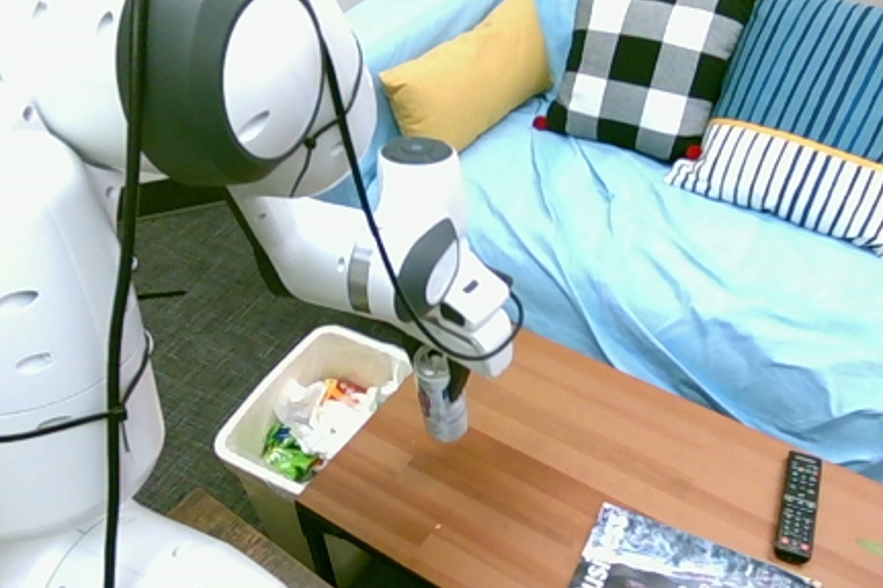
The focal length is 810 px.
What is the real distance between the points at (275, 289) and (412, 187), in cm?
16.2
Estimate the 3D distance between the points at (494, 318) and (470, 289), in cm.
4.2
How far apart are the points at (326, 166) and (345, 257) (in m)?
0.200
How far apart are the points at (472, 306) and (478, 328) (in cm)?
2.7
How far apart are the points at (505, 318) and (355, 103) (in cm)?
38.7
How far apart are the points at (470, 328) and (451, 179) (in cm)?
15.6
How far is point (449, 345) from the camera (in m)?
0.904
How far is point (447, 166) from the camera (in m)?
0.751
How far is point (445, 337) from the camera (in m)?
0.899
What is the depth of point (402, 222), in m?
0.723
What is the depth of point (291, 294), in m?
0.766
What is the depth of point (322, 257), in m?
0.730
